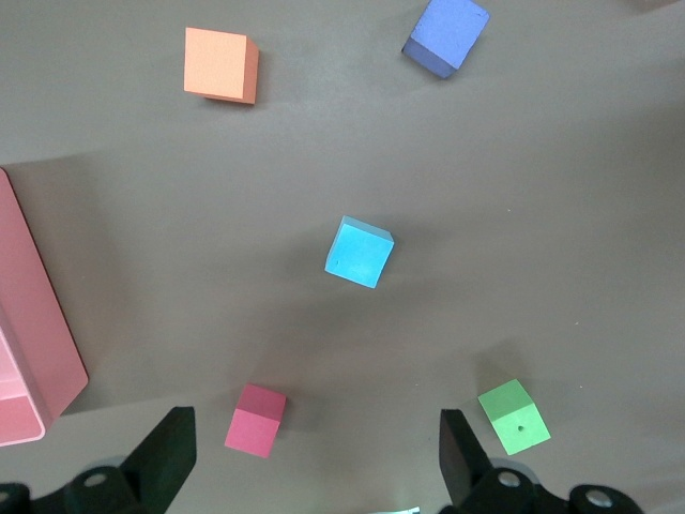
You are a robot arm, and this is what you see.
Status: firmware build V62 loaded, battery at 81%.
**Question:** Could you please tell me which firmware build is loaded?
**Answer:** The loaded firmware build is V62.

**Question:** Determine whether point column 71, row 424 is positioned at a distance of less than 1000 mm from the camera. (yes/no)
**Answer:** Yes

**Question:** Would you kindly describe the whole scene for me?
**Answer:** Several cubes in orange, blue, light blue, pink and green are spread out over a plain grey surface. Part of a pink open container is visible at the left edge. Two black gripper fingers reach in from the bottom.

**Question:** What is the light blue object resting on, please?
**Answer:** On a plain grey surface

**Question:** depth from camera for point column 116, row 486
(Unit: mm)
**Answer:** 101 mm

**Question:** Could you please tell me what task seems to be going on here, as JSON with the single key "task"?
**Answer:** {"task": "picking up coloured cubes with a gripper"}

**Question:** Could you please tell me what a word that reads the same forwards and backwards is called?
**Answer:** Such a word is called a palindrome.

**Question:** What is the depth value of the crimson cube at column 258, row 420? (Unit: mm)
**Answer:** 526 mm

